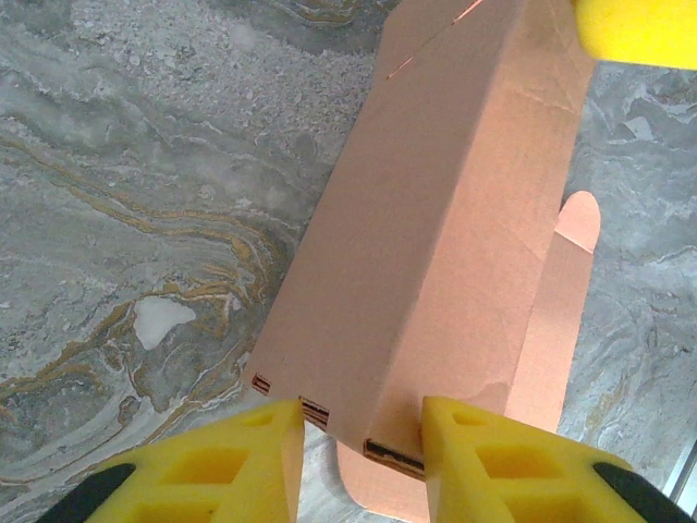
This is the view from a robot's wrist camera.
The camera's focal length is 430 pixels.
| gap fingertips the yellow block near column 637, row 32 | 10.9 cm |
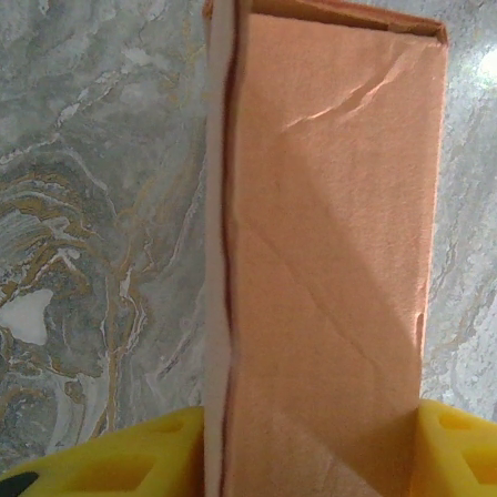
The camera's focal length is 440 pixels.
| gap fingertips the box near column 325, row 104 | 6.5 cm |
